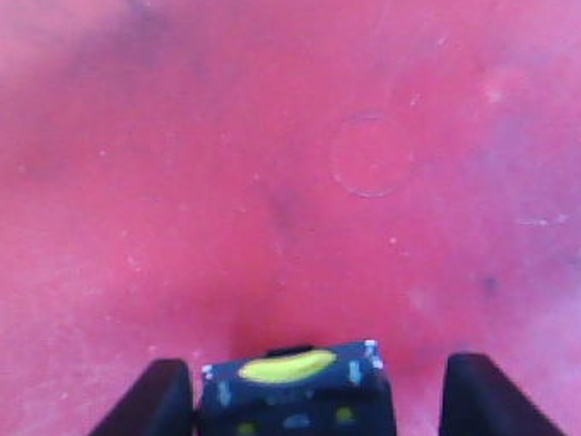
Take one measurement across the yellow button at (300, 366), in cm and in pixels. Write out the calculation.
True size ≈ 1.4 cm
Edges: (242, 376), (334, 361)
Apparent size = √((334 − 242)² + (376 − 361)²) = 93 px
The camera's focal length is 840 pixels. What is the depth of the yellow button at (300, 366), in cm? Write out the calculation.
Depth = focal length × true size / apparent size = 840 × 1.4 / 93 = 12.6 cm
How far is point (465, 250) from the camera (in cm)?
16.8
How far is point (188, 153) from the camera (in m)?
0.165
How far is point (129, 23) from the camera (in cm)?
16.5
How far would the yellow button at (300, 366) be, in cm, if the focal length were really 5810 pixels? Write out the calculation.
Depth = focal length × true size / apparent size = 5810 × 1.4 / 93 = 87.5 cm
